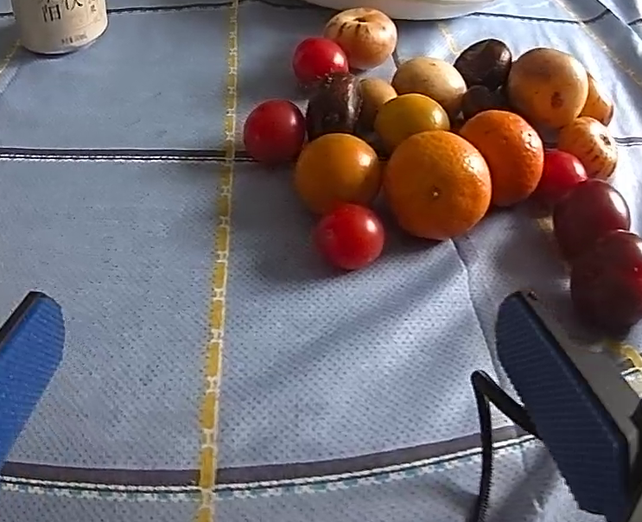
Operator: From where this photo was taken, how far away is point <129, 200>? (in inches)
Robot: About 9.1 in from the camera.
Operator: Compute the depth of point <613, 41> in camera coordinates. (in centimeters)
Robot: It's 38.6 cm away.
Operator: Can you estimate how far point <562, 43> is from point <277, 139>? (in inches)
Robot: 11.3 in
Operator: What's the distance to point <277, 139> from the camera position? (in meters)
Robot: Around 0.244 m.
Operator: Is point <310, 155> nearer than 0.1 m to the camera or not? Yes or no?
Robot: no
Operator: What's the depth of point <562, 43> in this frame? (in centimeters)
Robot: Depth: 38.1 cm.
